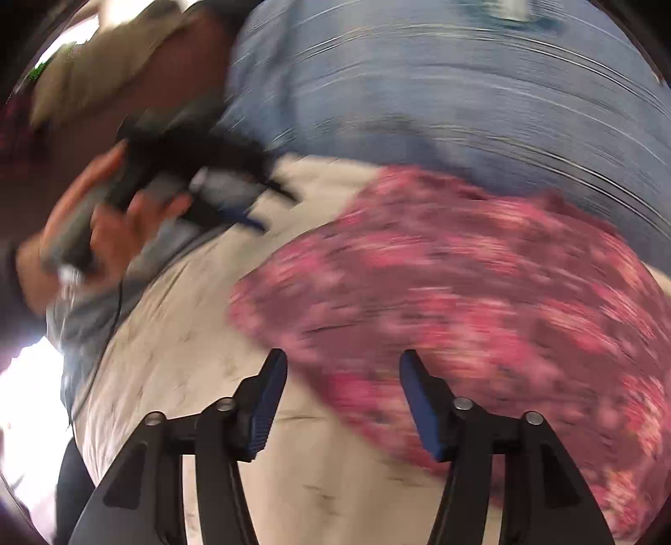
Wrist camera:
Distance, the point at x=320, y=73 to the point at x=357, y=471? (in centimetres) Leave out the unit.
40.4
How far is the point at x=135, y=331 from where the picture was taken? (in centimetres) Leave out the unit.
20.1
in the picture how much farther away the point at x=338, y=151 is than the point at x=357, y=471
(in centimetres) Leave out the unit.
19.2
Compute the depth of the point at x=137, y=354 in camera coordinates. (in centimetres) Leave out the unit.
18.2
Work out how far the point at x=125, y=211 is from the camera's viewpoint. (in centimetres) Leave out the unit.
13.0
Which one is farther, camera-wise: the point at x=320, y=73 or the point at x=414, y=402?
point at x=320, y=73
